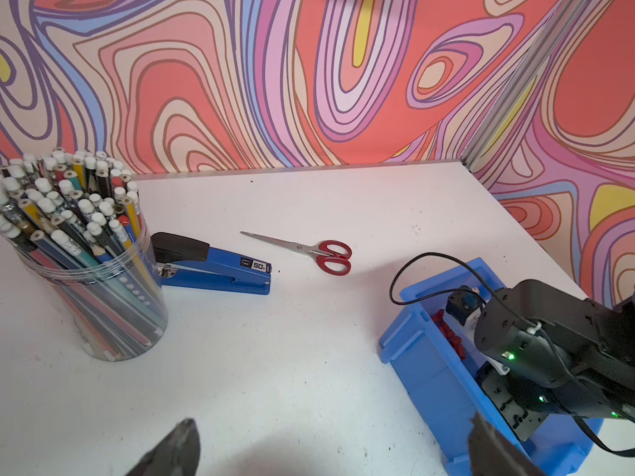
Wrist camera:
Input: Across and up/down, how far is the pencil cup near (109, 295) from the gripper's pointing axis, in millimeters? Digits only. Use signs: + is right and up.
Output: (-183, -48)
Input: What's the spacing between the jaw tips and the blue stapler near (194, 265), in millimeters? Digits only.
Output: 326
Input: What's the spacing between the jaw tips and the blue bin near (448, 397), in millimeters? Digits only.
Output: 290
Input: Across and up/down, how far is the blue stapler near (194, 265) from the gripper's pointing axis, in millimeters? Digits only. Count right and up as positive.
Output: (-166, -81)
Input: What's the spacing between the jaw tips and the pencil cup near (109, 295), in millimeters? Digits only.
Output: 243
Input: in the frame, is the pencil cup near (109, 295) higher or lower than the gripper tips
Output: higher
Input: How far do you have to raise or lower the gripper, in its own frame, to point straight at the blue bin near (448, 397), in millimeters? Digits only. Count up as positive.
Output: -189
